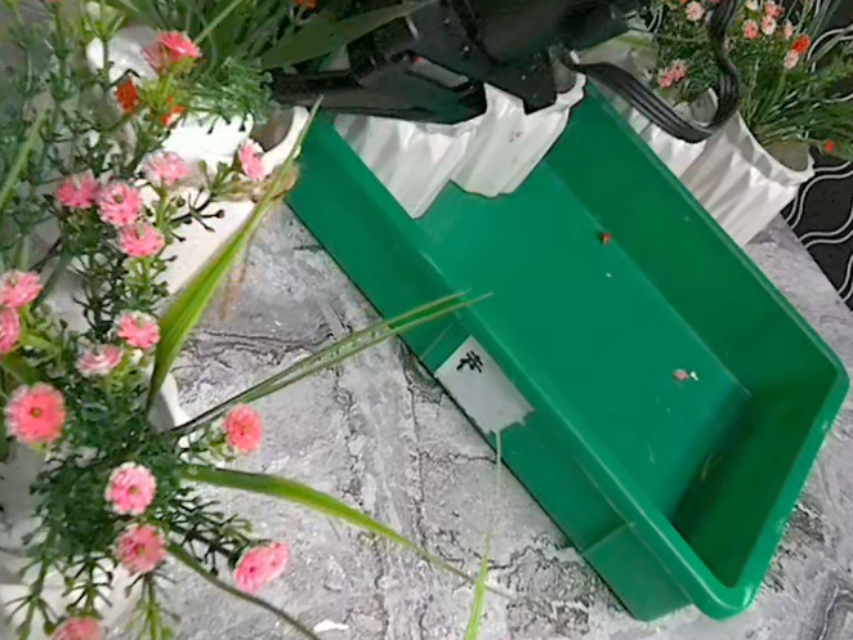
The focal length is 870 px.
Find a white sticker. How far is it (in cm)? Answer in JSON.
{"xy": [472, 379], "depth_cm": 43.7}
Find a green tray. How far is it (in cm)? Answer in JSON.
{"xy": [610, 330], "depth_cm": 56.7}
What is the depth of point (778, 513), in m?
0.447
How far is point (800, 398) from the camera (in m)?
0.565
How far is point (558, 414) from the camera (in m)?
0.408
